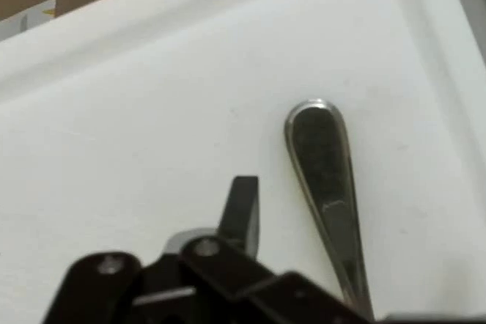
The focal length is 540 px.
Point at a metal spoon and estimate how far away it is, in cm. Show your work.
Pixel: (317, 135)
Edge pixels: (310, 100), (341, 288)
Size in pixels = √((341 − 310)² + (288 − 100)²) = 191 px
True size ≈ 6.9 cm
Depth = focal length × true size / size in pixels = 540 × 6.9 / 191 = 19.5 cm
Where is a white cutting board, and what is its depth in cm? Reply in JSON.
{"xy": [59, 150], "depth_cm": 19.6}
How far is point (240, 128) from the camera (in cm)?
19.7
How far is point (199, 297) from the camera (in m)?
0.110
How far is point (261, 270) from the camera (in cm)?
10.5
